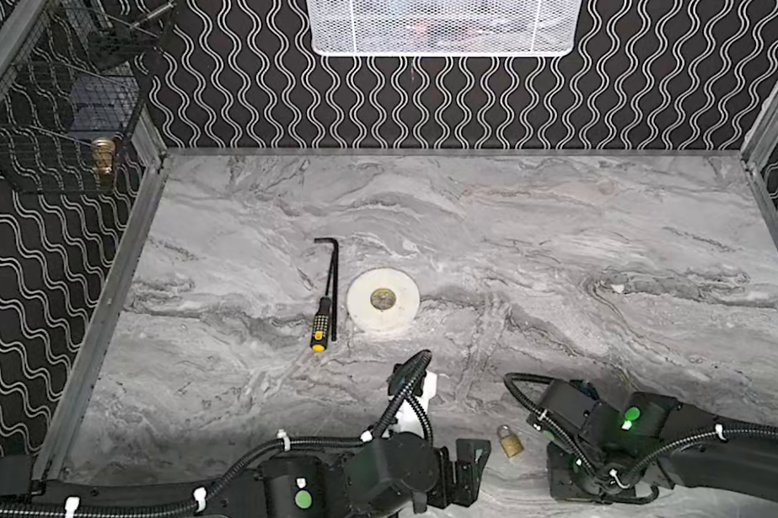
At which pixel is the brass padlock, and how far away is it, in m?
(512, 446), 0.874 m
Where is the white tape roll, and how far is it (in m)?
(363, 312), 0.995 m
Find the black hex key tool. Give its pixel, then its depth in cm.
(326, 312), 98.9 cm
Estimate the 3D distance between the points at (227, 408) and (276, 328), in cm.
14.1
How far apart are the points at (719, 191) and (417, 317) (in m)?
0.622
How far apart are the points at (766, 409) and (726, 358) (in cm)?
8.7
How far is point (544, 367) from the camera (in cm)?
94.9
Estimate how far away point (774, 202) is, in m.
1.208
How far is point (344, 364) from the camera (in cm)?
95.3
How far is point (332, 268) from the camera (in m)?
1.053
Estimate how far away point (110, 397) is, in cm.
91.7
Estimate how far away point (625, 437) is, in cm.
60.6
